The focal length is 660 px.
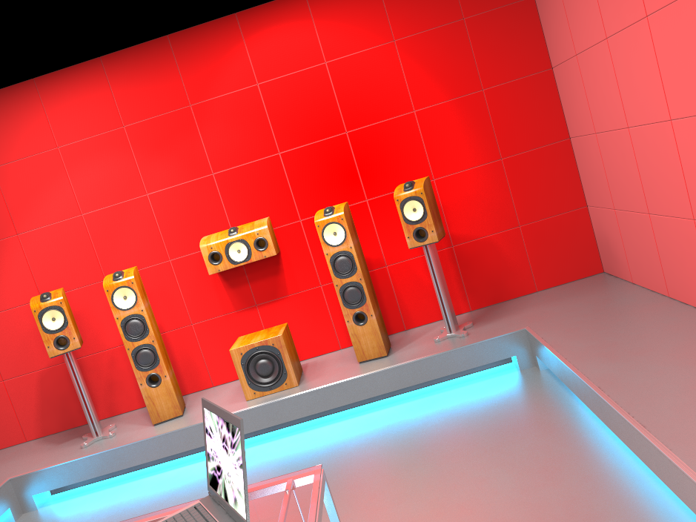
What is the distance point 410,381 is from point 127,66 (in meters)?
2.91

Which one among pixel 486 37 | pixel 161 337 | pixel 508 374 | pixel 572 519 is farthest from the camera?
pixel 161 337

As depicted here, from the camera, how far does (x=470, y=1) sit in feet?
14.9

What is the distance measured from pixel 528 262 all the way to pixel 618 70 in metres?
1.59

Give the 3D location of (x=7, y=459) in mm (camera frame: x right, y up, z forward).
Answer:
(-2421, -1411, 4664)

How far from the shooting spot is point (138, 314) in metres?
4.52

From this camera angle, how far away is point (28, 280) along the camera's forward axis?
483 centimetres

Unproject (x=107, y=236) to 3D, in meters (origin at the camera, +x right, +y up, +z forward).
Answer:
(-1.75, 0.17, 4.78)

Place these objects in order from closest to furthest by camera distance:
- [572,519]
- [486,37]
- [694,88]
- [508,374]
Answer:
[572,519] → [694,88] → [508,374] → [486,37]

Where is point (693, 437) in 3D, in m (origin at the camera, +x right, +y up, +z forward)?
(1.19, -0.61, 2.25)

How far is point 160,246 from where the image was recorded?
15.7 feet

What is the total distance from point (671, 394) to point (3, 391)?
179 inches

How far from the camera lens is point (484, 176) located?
4.69 metres

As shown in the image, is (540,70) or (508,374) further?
(540,70)

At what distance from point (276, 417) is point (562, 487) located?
1.97 meters

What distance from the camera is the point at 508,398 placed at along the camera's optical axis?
369cm

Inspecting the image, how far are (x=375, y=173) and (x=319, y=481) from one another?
3.19 metres

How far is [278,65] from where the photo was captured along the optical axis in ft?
15.1

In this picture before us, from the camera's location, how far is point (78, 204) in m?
4.75

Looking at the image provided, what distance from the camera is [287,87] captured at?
182 inches

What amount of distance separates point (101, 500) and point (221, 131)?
2551 mm

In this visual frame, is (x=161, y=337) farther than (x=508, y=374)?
Yes

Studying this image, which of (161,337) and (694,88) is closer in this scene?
(694,88)
